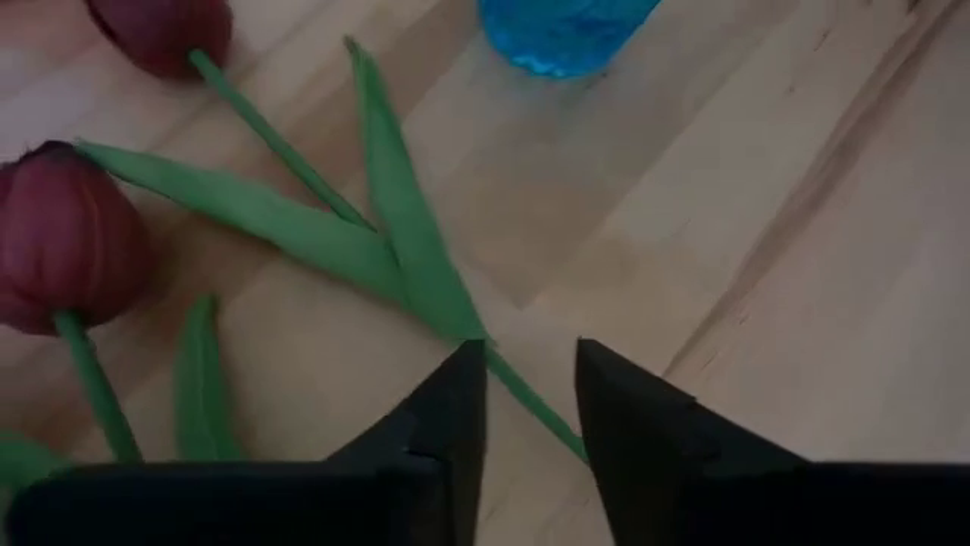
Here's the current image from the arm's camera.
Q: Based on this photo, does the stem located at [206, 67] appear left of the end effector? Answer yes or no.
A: Yes
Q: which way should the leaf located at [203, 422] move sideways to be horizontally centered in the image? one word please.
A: Right
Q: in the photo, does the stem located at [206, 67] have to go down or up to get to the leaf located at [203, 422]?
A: Down
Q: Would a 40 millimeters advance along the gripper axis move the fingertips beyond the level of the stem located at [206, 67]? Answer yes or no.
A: No
